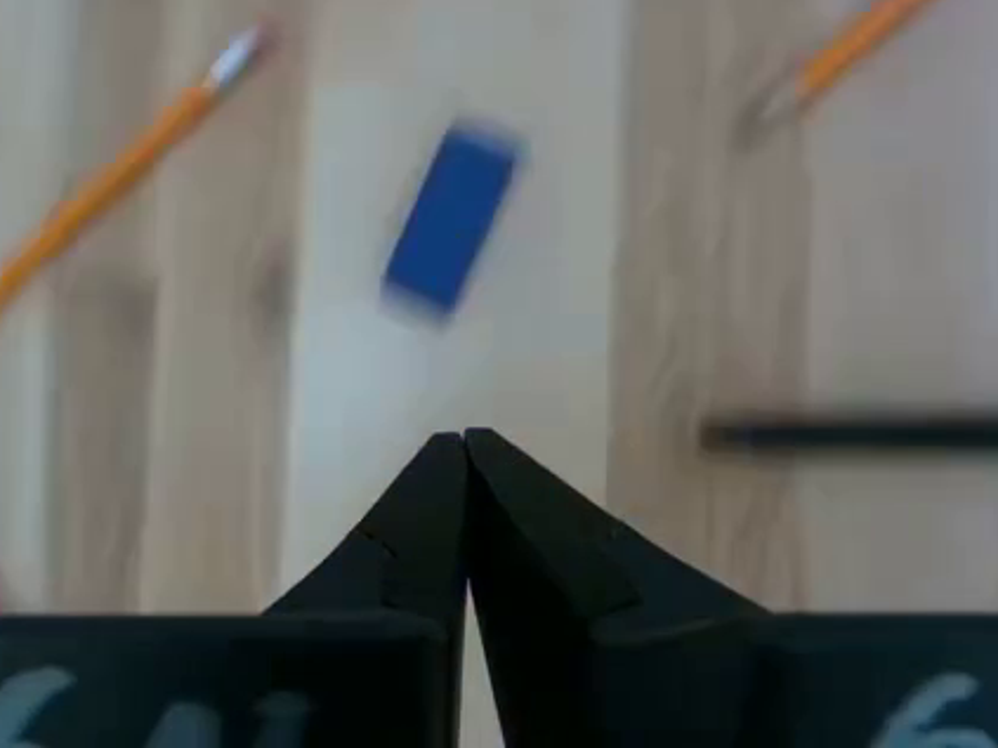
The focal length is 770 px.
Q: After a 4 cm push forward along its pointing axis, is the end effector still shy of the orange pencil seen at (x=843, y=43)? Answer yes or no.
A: Yes
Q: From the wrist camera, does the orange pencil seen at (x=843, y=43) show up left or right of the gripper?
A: Right
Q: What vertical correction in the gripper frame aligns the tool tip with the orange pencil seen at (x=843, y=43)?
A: 6 cm up
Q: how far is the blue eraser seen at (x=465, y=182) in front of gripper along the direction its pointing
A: About 10 cm
